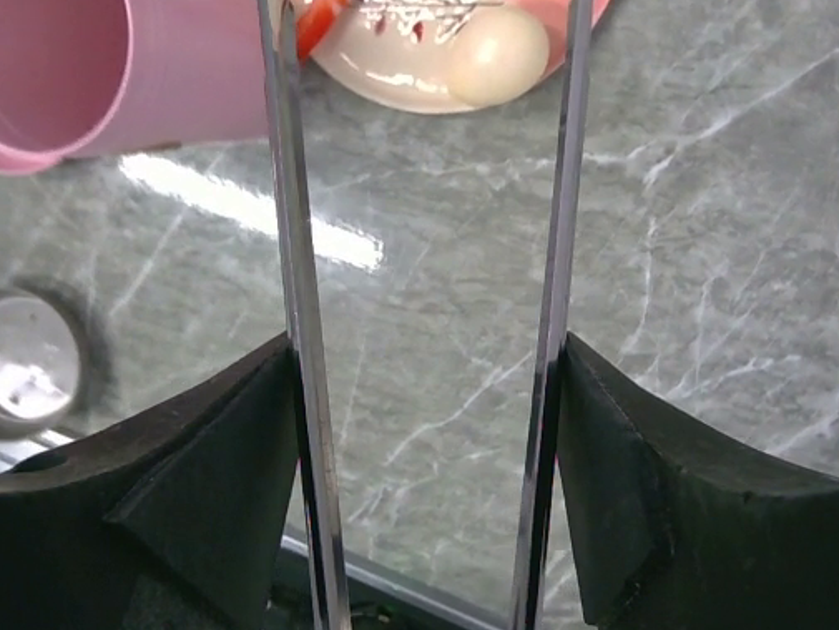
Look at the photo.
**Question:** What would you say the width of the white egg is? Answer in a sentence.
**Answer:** To grasp the white egg, the gripper must open about 2.1 in.

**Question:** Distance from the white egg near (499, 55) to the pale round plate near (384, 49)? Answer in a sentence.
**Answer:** The pale round plate near (384, 49) and the white egg near (499, 55) are 3.1 in apart.

